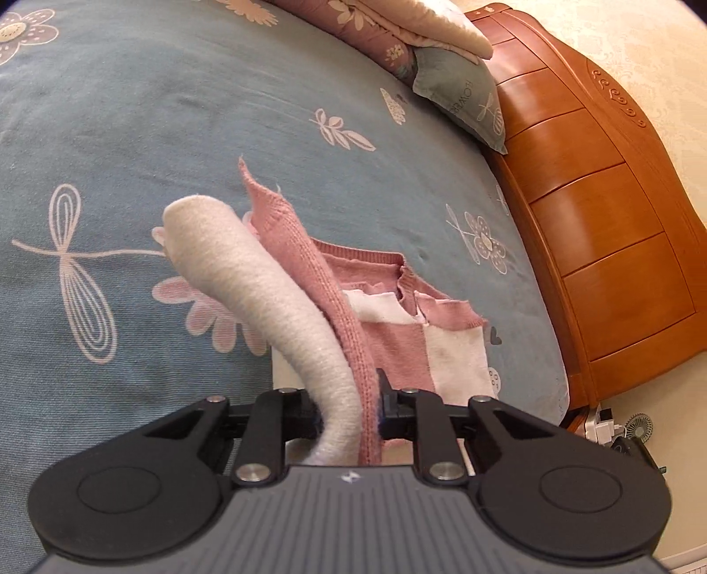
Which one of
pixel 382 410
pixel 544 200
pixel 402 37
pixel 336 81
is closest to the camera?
pixel 382 410

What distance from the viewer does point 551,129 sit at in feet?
2.867

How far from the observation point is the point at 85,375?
0.507 ft

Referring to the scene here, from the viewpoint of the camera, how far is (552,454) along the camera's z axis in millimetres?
61

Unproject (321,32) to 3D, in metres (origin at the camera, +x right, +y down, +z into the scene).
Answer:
(-0.070, -0.669, 0.627)

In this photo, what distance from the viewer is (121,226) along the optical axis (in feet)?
0.665

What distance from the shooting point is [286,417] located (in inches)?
3.77

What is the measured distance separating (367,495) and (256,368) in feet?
0.667

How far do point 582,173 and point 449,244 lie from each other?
27.35 inches

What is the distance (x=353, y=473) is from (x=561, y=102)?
52.69 inches

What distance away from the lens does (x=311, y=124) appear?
420 mm

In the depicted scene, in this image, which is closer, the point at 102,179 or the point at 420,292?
the point at 102,179

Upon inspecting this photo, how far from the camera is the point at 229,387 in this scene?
8.80 inches

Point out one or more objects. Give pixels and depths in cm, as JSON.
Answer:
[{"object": "wooden headboard", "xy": [596, 220], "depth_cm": 76.7}]

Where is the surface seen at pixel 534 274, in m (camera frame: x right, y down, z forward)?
(0.544, -0.071, 0.865)

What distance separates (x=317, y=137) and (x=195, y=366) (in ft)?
1.139

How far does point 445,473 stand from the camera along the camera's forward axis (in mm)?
62

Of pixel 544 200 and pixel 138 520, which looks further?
pixel 544 200
